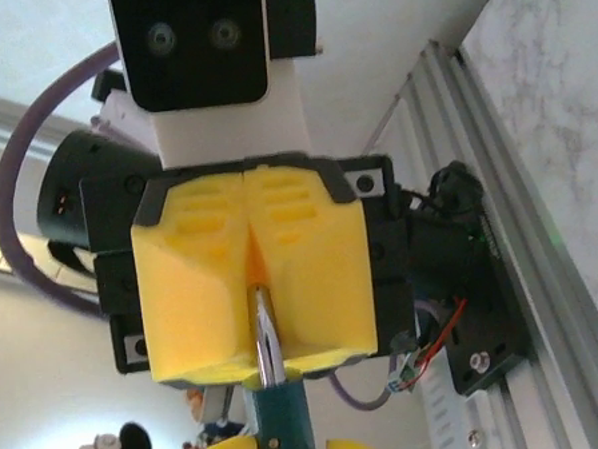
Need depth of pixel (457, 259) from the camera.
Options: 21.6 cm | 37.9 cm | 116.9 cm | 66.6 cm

37.9 cm

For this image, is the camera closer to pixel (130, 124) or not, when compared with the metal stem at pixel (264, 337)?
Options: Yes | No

No

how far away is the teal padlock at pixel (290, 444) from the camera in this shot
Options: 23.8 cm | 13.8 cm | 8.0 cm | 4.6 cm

8.0 cm

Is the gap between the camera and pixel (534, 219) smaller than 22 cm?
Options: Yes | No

No

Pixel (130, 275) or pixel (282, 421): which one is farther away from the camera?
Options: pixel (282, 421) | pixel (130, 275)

pixel (130, 275)

